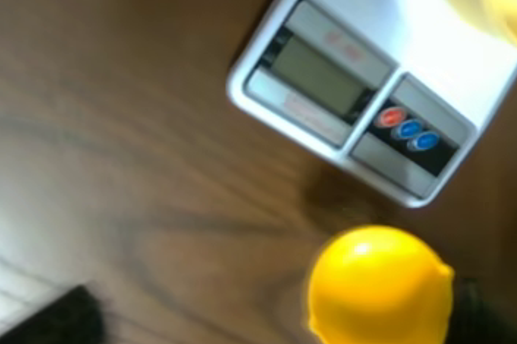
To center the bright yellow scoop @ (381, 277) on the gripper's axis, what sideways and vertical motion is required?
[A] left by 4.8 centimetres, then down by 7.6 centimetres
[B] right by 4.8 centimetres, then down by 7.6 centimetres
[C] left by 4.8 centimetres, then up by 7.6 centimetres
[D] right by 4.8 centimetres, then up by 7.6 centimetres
B

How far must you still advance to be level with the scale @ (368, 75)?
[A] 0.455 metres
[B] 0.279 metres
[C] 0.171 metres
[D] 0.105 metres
C

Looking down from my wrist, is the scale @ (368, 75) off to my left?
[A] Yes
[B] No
B

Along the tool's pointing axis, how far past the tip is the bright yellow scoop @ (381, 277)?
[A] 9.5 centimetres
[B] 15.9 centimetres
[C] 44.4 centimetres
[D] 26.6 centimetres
A

